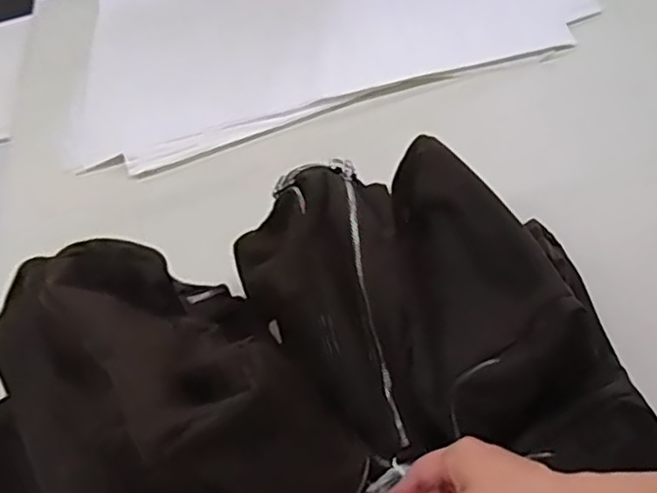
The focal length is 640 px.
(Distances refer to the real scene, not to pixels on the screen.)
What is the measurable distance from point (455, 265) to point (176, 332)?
0.212 metres

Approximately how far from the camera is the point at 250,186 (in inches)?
33.58

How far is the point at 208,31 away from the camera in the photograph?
3.292ft

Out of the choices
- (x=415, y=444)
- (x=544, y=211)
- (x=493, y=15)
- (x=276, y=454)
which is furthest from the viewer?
(x=493, y=15)

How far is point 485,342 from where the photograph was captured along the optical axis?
462 millimetres

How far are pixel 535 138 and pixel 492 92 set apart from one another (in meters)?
0.099

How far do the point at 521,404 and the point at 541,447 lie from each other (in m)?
0.044

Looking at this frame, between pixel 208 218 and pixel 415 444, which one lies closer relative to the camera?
pixel 415 444

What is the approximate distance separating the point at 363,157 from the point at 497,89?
0.688ft

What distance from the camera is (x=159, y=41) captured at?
1.026 meters

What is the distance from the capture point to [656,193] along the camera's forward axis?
0.699 metres

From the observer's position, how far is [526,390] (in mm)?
445

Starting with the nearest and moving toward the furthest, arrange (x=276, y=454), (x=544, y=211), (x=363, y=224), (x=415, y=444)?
(x=276, y=454) < (x=415, y=444) < (x=363, y=224) < (x=544, y=211)

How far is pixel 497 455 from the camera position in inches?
15.74

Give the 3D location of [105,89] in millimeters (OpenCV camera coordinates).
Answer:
(-300, -227, 1000)

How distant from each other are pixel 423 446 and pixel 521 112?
50.5cm

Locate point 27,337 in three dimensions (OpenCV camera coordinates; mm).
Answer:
(-231, 70, 602)

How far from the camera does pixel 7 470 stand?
55.4cm

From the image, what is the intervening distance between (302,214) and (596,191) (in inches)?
15.71

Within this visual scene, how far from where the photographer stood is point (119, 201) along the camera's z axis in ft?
2.885

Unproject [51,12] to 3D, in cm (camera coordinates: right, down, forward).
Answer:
(-47.8, -42.8, 128.7)

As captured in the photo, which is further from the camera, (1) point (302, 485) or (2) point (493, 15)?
(2) point (493, 15)

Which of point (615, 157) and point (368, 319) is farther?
point (615, 157)
